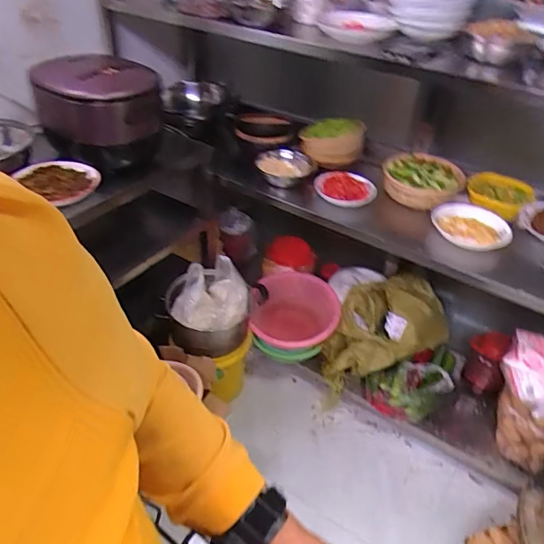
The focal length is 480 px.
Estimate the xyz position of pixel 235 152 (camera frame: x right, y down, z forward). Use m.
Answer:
(-0.119, -0.391, 1.551)

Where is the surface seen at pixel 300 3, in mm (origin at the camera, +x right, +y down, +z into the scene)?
(73, -675, 1193)

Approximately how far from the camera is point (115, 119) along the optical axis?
1146mm

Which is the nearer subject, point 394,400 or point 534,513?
point 534,513

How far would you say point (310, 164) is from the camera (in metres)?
1.51

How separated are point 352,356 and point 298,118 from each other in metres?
0.83

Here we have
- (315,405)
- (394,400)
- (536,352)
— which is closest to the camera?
(536,352)

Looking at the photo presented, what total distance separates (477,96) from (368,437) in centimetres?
111.3

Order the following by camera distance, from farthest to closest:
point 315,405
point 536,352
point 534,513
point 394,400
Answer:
point 315,405
point 394,400
point 536,352
point 534,513

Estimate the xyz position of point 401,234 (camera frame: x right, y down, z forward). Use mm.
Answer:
(378, -110, 1383)

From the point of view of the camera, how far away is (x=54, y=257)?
214mm

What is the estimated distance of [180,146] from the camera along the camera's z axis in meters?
1.46

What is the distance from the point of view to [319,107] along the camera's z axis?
1498 mm

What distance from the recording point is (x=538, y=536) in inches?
41.63

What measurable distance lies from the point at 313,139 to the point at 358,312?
59.7 cm

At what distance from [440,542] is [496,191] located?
1.04m

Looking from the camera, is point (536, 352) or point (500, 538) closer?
point (500, 538)

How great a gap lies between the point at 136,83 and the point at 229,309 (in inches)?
27.18

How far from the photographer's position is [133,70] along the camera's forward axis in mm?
1217

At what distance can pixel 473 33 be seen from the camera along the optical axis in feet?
3.24

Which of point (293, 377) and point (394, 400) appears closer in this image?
point (394, 400)

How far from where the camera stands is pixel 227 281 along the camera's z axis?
60.55 inches

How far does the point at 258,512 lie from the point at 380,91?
3.157 feet
